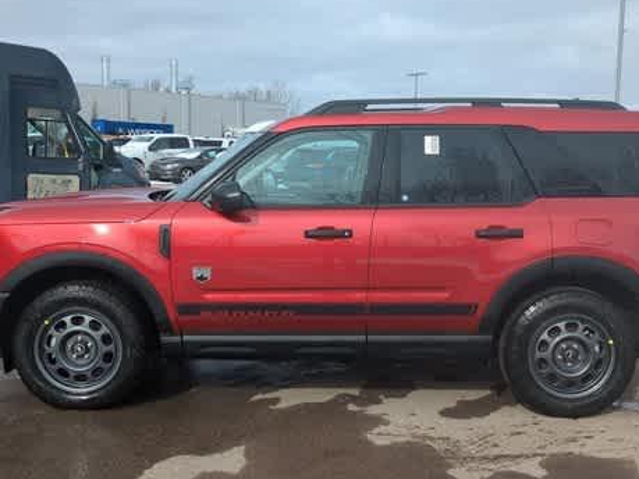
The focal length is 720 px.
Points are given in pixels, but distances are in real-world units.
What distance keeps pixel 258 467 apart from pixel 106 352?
4.43 ft

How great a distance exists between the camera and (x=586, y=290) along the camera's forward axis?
172 inches

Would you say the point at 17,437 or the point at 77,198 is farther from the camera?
the point at 77,198

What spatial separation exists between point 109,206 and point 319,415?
5.97 feet

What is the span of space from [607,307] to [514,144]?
3.71 ft

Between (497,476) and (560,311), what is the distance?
1.20 meters

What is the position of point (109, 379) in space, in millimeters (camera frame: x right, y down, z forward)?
(-1288, 858, 4453)

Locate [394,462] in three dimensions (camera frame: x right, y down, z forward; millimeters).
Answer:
(389, 1154, 3714)

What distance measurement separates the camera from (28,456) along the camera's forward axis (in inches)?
151

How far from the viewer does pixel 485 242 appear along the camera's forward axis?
4254 millimetres

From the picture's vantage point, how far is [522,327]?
4.31 m

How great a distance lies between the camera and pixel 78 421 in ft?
14.2

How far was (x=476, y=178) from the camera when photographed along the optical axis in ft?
14.4

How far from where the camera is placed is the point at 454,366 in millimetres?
5456

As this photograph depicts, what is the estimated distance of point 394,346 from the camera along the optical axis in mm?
4376

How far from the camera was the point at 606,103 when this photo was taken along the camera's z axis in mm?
4698

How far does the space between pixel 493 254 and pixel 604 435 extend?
3.96ft

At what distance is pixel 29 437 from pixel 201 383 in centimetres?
129

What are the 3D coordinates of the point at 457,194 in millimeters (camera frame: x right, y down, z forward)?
(832, -273, 4350)
